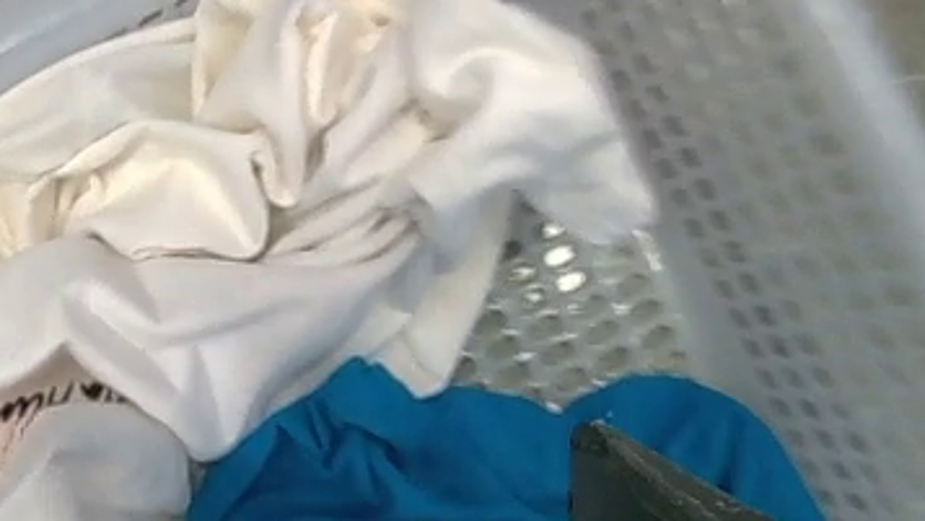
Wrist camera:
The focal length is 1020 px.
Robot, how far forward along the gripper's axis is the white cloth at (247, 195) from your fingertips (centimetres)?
10.0
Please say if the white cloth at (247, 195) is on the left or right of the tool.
left
